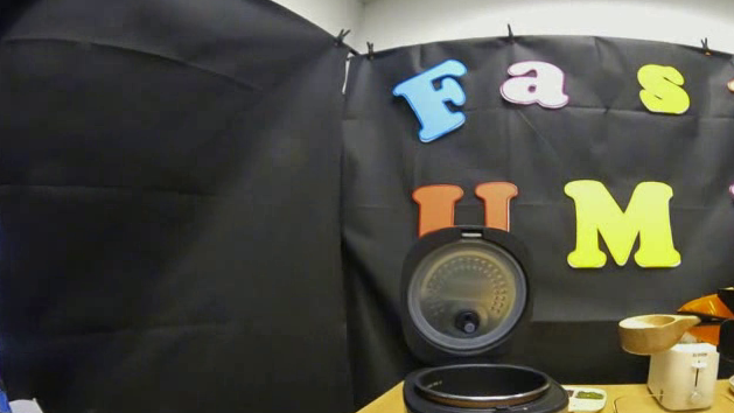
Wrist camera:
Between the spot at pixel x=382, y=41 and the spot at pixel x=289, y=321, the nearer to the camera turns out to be the spot at pixel x=289, y=321.
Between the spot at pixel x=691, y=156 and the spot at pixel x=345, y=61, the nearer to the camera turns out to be the spot at pixel x=691, y=156.
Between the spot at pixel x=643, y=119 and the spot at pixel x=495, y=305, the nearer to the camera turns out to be the spot at pixel x=495, y=305.
